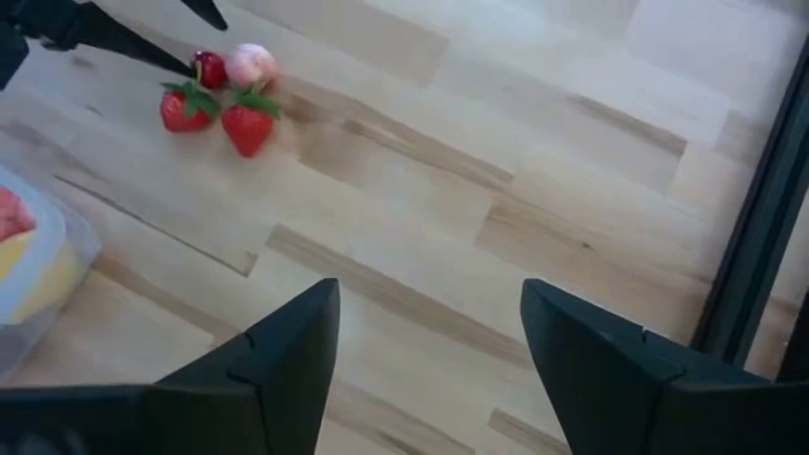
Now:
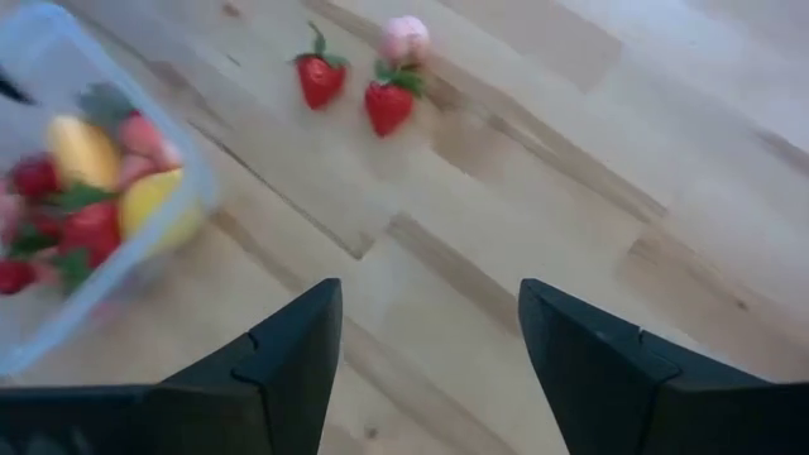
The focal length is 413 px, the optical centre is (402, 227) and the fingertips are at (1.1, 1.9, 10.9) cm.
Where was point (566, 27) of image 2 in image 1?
[397, 32]
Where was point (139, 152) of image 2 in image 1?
[1, 216]
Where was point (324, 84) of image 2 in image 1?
[183, 117]
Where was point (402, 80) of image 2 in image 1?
[256, 103]
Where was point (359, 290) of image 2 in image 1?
[251, 304]
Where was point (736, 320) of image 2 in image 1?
[586, 261]
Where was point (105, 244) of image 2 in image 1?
out of view
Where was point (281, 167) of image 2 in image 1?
[158, 204]
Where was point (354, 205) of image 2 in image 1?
[234, 226]
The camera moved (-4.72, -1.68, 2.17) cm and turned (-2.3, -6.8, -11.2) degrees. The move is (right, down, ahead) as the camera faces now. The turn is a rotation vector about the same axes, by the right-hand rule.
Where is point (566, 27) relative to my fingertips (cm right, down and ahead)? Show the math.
Same point in image 1: (397, 32)
Lens distortion: small
With the camera's turn undone = (397, 32) rotated by (2.3, 6.8, 11.2) degrees = (487, 17)
Shift in x = 487 - 566 = -79 px
Pixels from centre = 487 - 402 = 85 px
Depth = (focal length * move right - pixels from centre * move ahead) / shift = (413 * (-4.72) - 85 * 2.17) / (-79) = (-1949.36 - 184.45) / (-79) = -2133.81 / (-79) = 27.0 cm
Right of the camera ~ 10.9 cm
Down from the camera ~ -13.3 cm
From the fingertips = (right, down, depth) - fingertips = (10.9, -13.3, 27.0) - (1.1, 1.9, 10.9) = (9.8, -15.2, 16.1) cm
Between the fingers? no
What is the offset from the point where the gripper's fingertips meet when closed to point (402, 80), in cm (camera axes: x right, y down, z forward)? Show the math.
Same point in image 1: (256, 103)
Lens distortion: small
With the camera's turn undone = (256, 103) rotated by (2.3, 6.8, 11.2) degrees = (335, 68)
Shift in x = 335 - 402 = -67 px
Pixels from centre = 335 - 402 = -67 px
Depth = (focal length * move right - pixels from centre * move ahead) / shift = (413 * (-4.72) - (-67) * 2.17) / (-67) = (-1949.36 - (-145.39)) / (-67) = -1803.97 / (-67) = 26.9 cm
Right of the camera = (x - centre x) * depth / focal length = (402 - 402) * 26.9 / 413 = 0.0 cm
Down from the camera = (y - centre y) * depth / focal length = (80 - 227) * 26.9 / 413 = -9.6 cm
From the fingertips = (right, down, depth) - fingertips = (0.0, -9.6, 26.9) - (1.1, 1.9, 10.9) = (-1.1, -11.5, 16.0) cm
Between the fingers? no
